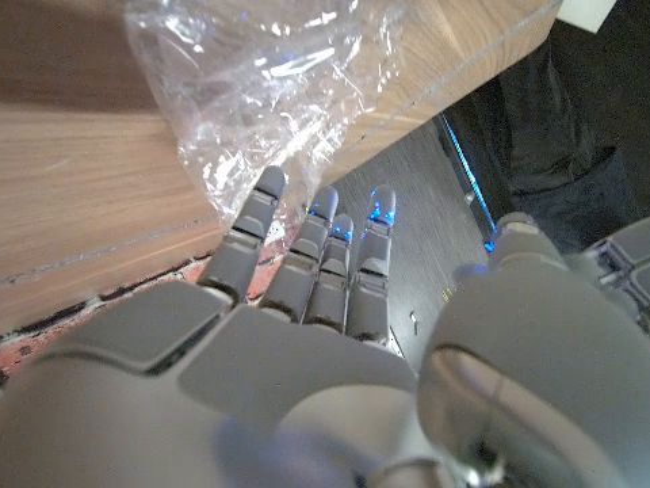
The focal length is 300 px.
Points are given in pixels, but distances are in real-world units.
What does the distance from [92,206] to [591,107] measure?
1821mm

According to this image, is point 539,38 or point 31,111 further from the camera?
point 539,38

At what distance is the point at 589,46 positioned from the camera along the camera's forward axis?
48.64 inches

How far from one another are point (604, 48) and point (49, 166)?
6.066ft

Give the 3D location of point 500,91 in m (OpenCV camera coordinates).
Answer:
(0.641, -0.512, 1.061)

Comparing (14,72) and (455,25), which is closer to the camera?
(14,72)

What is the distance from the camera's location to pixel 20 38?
9.9 centimetres

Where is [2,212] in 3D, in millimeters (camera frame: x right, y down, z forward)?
(-170, -15, 176)

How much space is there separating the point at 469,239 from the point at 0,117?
6.432 feet

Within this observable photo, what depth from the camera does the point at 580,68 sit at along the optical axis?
4.163 ft

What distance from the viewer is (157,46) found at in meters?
0.12

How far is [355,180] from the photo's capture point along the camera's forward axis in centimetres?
202.3

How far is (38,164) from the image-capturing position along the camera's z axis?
155 millimetres

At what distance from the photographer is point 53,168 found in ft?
0.53

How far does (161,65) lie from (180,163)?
11.2 centimetres

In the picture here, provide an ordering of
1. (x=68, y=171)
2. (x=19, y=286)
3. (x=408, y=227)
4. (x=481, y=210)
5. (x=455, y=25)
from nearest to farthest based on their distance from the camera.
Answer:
(x=68, y=171)
(x=455, y=25)
(x=19, y=286)
(x=481, y=210)
(x=408, y=227)

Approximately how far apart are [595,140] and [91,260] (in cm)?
137.9

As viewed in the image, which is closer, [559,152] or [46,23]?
[46,23]

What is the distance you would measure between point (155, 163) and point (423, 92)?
1.079 ft

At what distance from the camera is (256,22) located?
0.418 ft

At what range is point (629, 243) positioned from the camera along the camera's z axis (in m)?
0.16

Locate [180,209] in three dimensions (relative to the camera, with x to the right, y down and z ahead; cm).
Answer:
(-14.8, -3.2, 32.8)

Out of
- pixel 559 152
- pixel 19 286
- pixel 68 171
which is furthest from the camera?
pixel 559 152
